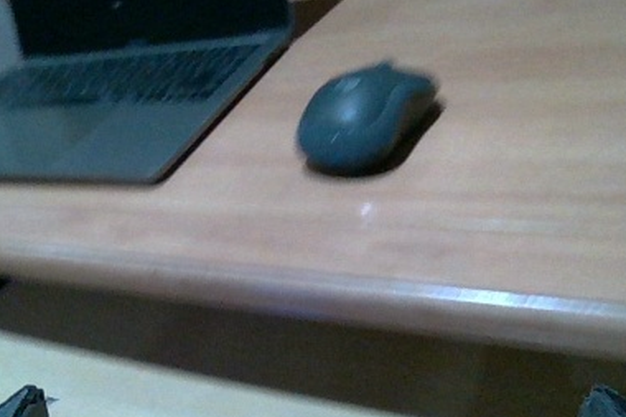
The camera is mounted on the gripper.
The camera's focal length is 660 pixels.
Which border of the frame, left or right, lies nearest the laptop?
left

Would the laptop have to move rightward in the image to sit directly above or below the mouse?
yes

